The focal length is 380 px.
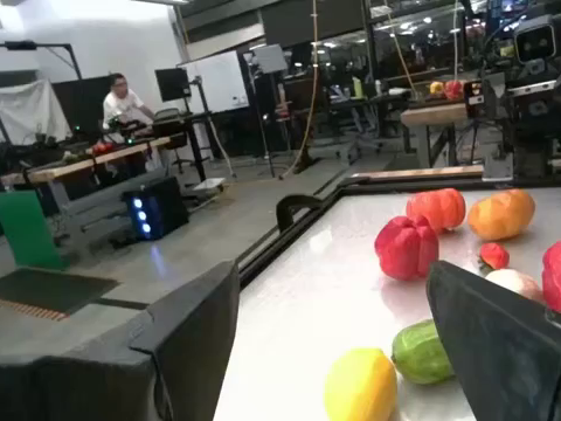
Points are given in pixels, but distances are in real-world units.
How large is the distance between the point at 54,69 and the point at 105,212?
61.86 inches

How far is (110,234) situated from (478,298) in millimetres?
3711

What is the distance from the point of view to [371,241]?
584 millimetres

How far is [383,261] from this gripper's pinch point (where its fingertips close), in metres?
0.36

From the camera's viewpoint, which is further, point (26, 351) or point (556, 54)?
point (26, 351)

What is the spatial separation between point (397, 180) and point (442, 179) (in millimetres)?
93

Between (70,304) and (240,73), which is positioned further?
(240,73)

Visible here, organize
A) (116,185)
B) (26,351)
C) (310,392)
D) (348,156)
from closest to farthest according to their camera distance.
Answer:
(310,392), (26,351), (116,185), (348,156)

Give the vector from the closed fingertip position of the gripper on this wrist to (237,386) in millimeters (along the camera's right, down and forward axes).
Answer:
(-56, 150, 256)

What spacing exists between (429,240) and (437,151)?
219.3cm

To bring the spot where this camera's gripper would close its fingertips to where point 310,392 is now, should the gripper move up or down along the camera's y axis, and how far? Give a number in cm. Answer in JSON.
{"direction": "down", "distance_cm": 14.4}

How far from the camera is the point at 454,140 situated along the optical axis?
263.2 centimetres

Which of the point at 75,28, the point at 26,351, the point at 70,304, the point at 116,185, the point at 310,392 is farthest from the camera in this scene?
the point at 75,28

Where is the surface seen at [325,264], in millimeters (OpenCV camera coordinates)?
(65, 78, 540)

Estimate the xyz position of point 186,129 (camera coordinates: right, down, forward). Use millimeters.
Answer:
(-948, -824, 3892)

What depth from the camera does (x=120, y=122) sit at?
3.65 m

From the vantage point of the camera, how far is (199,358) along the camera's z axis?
0.07 m

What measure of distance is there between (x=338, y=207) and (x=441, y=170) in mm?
273

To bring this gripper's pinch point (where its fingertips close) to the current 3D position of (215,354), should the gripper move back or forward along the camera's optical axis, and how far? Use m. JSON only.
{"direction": "back", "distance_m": 0.024}

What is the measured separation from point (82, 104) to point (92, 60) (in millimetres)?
753

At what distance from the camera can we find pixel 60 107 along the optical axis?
142.60 inches

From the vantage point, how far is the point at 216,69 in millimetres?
4575

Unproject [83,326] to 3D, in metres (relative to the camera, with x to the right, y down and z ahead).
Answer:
(-1.117, 0.661, 2.185)

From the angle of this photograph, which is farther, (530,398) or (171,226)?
(171,226)

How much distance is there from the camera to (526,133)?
627mm

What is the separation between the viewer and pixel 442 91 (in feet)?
7.00

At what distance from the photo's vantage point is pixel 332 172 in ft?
14.30
